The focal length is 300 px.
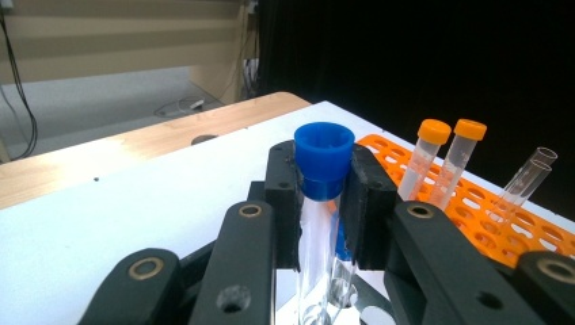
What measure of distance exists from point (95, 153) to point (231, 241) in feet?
1.23

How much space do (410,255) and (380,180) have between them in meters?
0.03

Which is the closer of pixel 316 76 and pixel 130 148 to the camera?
pixel 130 148

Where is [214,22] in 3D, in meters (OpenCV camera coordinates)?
(-0.386, -0.752, 1.568)

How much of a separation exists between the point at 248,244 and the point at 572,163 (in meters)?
1.07

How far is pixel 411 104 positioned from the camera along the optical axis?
1071 millimetres

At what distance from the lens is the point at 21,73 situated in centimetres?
115.6

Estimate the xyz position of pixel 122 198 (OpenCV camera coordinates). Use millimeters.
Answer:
(-158, 34, 282)

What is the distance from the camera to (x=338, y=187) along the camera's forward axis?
3.73 inches

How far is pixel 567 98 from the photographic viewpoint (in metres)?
0.77

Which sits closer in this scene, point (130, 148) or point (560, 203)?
point (130, 148)

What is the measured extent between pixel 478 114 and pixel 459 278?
1.06 meters

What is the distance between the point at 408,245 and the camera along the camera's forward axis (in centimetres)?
6.4

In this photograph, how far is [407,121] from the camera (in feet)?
3.60

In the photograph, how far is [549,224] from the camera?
0.28 m

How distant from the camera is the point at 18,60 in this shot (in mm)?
1125

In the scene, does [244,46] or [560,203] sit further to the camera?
[244,46]

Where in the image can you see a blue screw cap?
(323,152)
